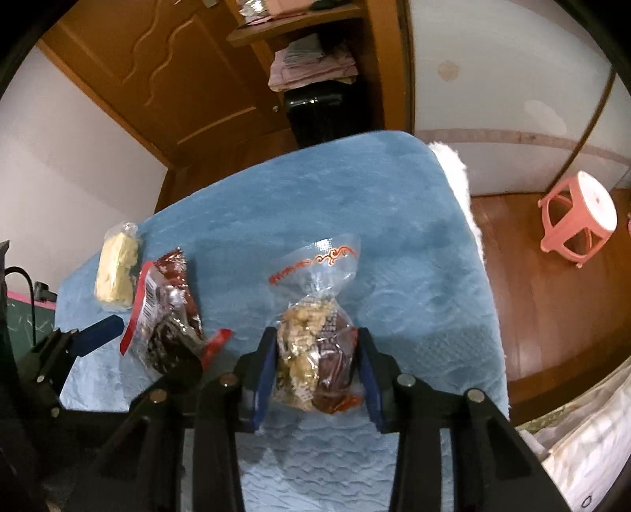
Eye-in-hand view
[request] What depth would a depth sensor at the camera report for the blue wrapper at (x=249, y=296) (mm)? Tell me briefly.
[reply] I'd need a view that shows the blue wrapper, and this one doesn't.
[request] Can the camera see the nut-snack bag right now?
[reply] yes
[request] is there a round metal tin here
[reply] no
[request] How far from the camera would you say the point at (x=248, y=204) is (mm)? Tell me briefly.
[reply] I'd estimate 172 mm.
